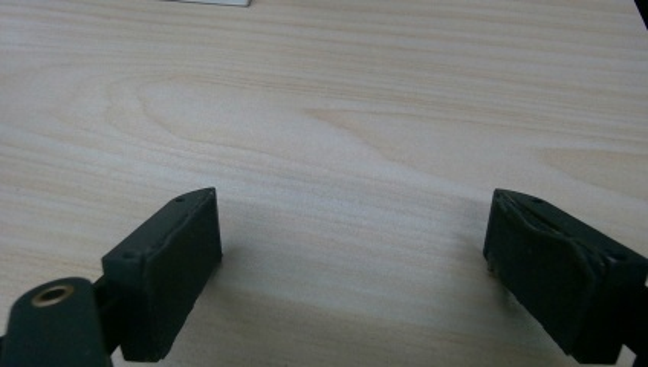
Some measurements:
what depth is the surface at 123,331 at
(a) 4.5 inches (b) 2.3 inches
b
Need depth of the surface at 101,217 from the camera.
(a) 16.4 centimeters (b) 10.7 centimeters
b
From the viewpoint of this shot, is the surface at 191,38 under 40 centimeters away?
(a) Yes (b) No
a
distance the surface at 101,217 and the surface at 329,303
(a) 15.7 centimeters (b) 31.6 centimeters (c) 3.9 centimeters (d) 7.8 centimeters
d
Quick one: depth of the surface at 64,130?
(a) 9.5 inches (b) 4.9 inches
b
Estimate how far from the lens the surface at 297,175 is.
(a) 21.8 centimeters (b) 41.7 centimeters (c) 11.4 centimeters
c
